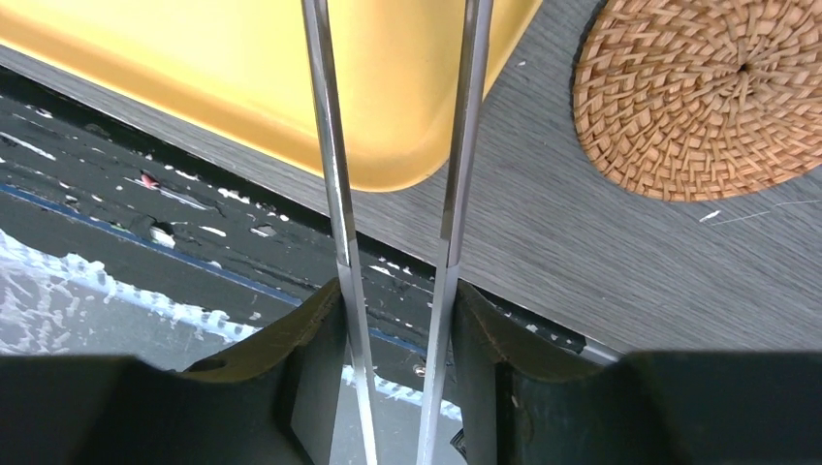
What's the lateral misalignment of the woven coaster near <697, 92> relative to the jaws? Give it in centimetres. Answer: 10.4 to the right
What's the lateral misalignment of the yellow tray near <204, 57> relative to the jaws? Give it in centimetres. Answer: 7.4 to the left
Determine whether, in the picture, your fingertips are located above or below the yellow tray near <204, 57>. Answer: below
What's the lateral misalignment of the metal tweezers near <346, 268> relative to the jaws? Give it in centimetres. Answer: 1.5 to the left
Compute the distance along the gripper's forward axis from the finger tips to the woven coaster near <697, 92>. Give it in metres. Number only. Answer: 0.048
